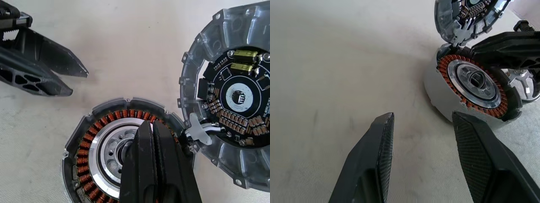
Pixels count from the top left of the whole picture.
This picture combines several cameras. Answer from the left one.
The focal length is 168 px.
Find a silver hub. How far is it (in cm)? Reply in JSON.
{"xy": [101, 144], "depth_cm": 12.3}
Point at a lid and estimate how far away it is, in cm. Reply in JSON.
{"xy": [236, 97], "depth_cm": 9.1}
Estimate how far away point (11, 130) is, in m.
0.150
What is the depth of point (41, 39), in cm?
15.9
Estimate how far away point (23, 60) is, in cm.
11.6
